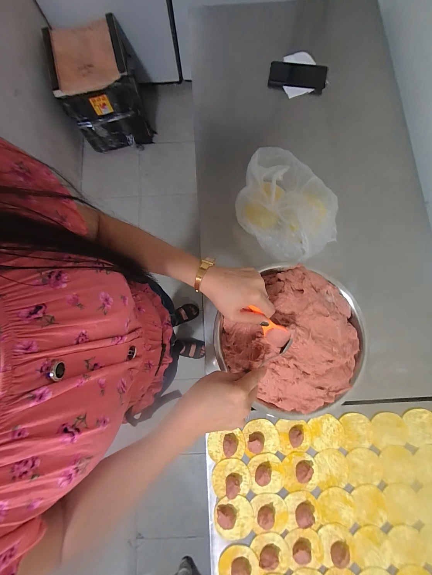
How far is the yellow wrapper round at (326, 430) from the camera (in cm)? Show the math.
Opposite edges: (326, 414), (325, 449)
Real span ≈ 8.0 cm
Span in pixels = √((326 − 325)² + (449 − 414)²) = 35 px
Focal length ≈ 220 px
Depth = focal length × real span / span in pixels = 220 × 8.0 / 35 = 50.3 cm
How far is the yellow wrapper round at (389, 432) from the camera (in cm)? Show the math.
Opposite edges: (372, 432), (407, 432)
Real span ≈ 7.8 cm
Span in pixels = 407 − 372 = 35 px
Depth = focal length × real span / span in pixels = 220 × 7.8 / 35 = 49.0 cm
